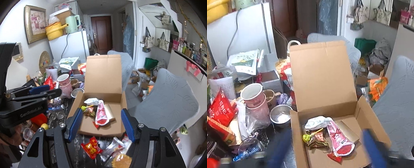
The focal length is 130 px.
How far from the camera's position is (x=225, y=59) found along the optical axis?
789mm

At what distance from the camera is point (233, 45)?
76.8cm

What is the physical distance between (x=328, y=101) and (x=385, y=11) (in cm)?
234.1

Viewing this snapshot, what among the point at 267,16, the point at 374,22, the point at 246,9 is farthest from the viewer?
the point at 374,22

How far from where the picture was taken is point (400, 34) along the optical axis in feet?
3.99

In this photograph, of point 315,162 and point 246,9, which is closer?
point 315,162

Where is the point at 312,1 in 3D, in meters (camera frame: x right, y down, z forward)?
(-0.011, -1.884, 2.453)

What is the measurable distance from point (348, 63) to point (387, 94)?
355 millimetres

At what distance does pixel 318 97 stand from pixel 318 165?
9.42 inches

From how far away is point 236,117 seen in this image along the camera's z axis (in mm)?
415

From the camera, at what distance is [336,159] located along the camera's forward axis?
350mm

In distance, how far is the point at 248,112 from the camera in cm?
40.3

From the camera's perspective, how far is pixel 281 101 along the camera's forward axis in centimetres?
54.3

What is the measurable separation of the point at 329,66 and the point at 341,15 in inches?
61.78

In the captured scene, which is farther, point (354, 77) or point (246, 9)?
point (354, 77)

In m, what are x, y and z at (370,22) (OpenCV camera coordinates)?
(1.010, -1.119, 1.887)

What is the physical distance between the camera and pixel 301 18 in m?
3.20

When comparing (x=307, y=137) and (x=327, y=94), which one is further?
(x=327, y=94)

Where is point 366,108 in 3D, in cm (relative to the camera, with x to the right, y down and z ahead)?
(19.2, 8.4, 39.9)

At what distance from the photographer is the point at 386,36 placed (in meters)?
1.70

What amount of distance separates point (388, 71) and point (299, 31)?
2.68 metres

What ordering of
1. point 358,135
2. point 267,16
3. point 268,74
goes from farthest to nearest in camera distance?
point 267,16, point 268,74, point 358,135

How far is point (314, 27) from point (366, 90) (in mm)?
2018
